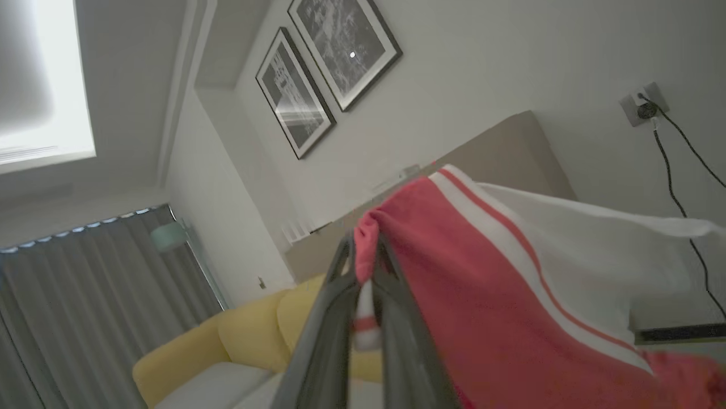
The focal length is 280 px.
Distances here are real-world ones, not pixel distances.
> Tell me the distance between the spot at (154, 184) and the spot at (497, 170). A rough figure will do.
346 centimeters
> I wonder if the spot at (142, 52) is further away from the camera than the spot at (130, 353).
no
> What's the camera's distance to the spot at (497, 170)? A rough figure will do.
81 centimeters
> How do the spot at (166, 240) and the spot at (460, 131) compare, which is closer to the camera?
the spot at (460, 131)
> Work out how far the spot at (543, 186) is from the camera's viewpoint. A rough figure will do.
75 centimeters
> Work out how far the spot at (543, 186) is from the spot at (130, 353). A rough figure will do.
342 centimeters
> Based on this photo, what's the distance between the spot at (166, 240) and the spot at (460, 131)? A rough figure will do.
270 centimeters
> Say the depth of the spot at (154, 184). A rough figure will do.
299 centimeters
